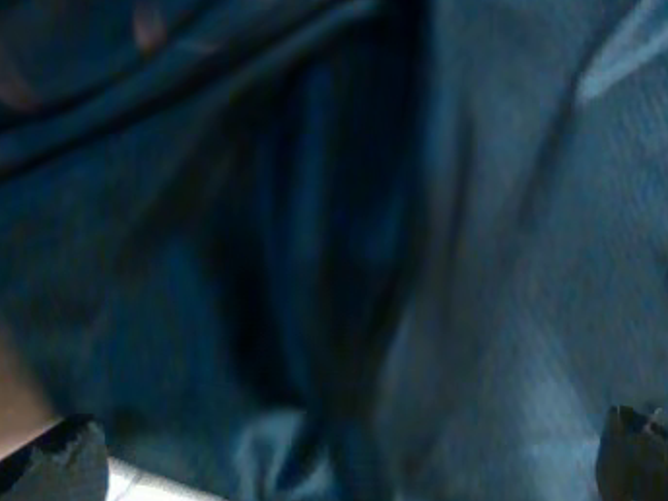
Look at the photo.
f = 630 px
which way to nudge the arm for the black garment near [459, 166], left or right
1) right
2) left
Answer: 1
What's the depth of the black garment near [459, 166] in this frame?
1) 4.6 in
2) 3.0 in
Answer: 1
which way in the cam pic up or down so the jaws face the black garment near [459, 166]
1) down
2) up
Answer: 2
